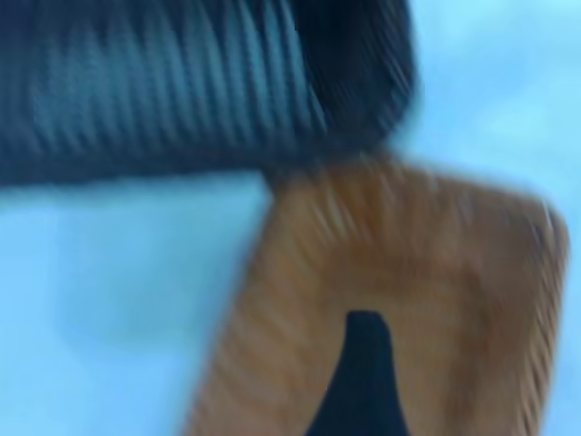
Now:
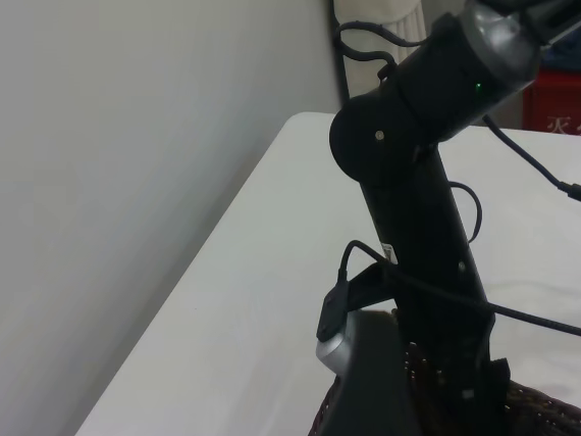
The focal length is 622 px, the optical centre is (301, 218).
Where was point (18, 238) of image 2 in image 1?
out of view
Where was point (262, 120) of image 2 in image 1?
out of view
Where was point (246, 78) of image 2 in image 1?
out of view
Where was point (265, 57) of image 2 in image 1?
out of view
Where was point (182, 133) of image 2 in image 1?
out of view
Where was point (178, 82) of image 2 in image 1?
out of view
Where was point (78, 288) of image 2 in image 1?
out of view
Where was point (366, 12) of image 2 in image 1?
out of view
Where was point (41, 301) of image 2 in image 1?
out of view
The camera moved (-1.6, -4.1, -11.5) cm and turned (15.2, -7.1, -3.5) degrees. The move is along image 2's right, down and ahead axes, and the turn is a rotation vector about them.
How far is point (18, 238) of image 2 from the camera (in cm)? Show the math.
Same point in image 1: out of view, so can't triangulate
Estimated depth ~ 67.9 cm
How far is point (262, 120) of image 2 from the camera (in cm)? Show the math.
Same point in image 1: out of view, so can't triangulate
Estimated depth ~ 108.5 cm
